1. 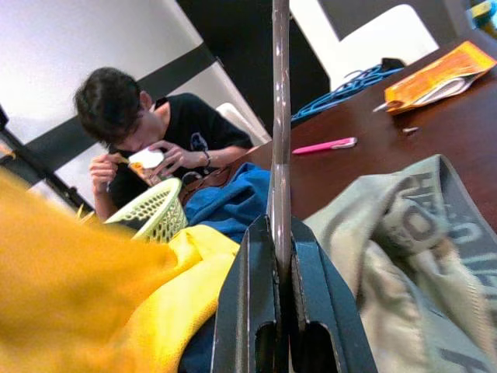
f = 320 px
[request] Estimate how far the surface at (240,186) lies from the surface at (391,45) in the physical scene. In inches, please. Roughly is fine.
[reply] 27 inches
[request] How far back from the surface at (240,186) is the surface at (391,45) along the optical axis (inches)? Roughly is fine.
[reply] 18 inches
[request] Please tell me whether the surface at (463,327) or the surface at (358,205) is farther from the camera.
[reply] the surface at (358,205)
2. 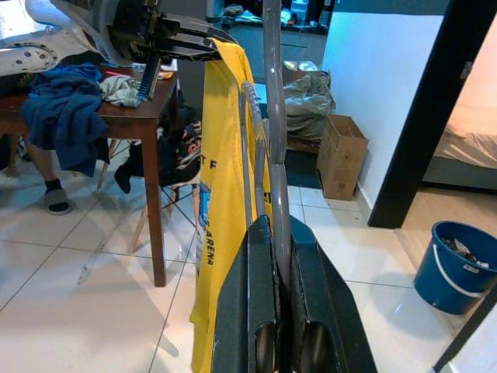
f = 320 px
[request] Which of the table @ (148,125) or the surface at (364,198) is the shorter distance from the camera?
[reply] the table @ (148,125)
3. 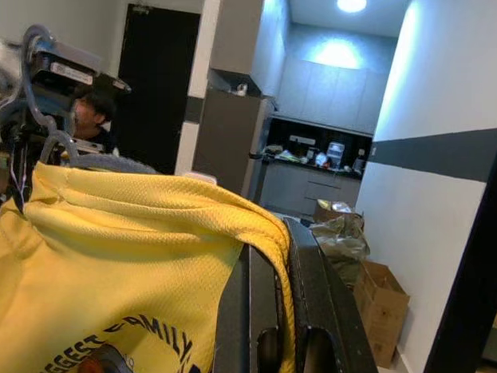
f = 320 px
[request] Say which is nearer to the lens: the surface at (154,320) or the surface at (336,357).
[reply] the surface at (336,357)
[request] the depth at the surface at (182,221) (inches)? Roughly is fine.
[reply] 5 inches
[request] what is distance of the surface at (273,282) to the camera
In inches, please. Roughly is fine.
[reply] 3 inches
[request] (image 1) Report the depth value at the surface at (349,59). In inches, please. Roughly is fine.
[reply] 35 inches
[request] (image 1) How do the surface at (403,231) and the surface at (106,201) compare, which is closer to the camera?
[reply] the surface at (403,231)
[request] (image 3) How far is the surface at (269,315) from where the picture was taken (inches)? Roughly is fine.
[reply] 3 inches
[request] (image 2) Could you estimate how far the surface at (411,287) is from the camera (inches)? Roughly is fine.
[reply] 51 inches
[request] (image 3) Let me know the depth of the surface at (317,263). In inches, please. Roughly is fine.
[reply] 3 inches
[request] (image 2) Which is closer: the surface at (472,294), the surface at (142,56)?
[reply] the surface at (142,56)
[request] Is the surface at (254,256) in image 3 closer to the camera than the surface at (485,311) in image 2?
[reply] yes
